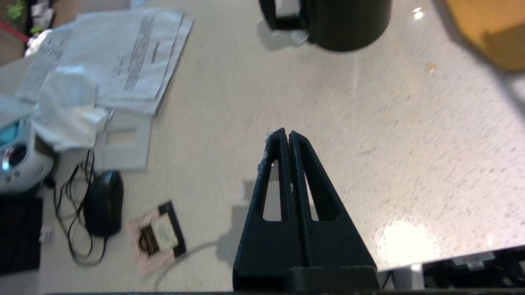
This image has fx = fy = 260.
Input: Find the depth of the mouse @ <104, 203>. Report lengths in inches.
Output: around 18.2 inches
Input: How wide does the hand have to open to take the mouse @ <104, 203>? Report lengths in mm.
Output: around 68 millimeters
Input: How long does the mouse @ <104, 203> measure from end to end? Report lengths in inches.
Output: around 4.6 inches
